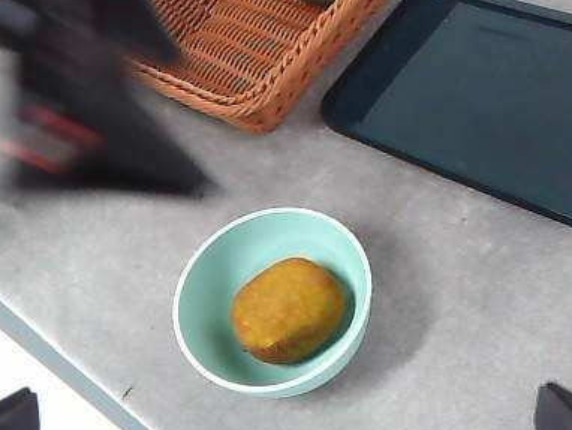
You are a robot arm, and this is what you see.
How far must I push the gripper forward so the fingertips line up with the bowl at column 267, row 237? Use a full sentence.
The gripper's remaining advance to be level with the bowl at column 267, row 237 is 315 mm.
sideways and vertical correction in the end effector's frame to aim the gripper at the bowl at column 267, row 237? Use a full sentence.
To line the gripper up with the bowl at column 267, row 237 in its own frame, it should move 14 mm left and 86 mm down.
